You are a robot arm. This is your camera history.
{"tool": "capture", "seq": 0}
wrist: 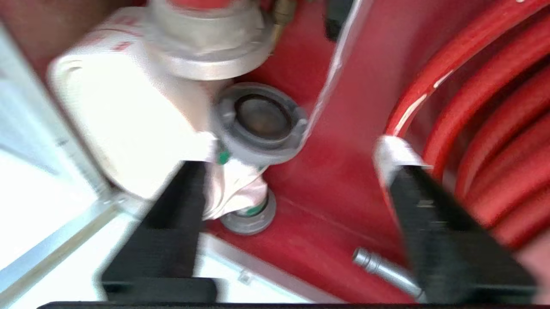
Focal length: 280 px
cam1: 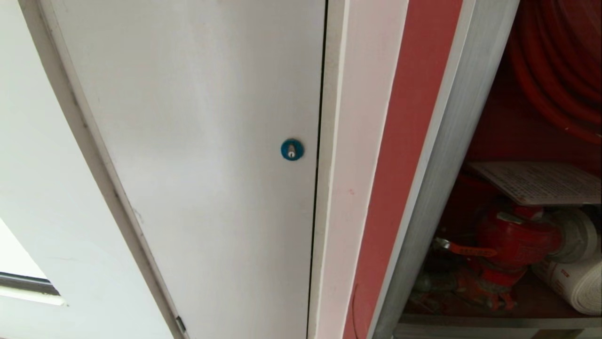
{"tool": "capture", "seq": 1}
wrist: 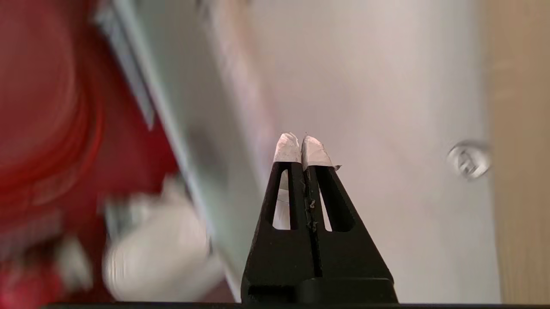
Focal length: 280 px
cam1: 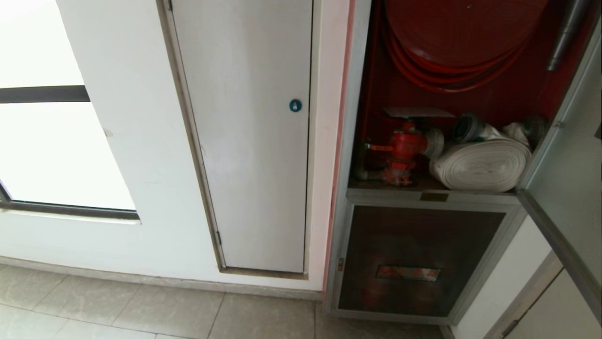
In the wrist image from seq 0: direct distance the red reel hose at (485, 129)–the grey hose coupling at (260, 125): 197 mm.
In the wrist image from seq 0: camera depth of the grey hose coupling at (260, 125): 299 mm.
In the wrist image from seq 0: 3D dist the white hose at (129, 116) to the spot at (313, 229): 353 mm.
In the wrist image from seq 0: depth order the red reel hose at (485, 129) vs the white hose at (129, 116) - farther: The white hose.
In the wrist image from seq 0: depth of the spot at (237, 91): 311 mm.
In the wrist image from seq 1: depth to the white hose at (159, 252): 724 mm.
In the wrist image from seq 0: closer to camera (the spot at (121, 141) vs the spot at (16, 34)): The spot at (16, 34).
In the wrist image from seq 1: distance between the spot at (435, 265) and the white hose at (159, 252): 631 mm.
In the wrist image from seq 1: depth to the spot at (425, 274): 441 mm.
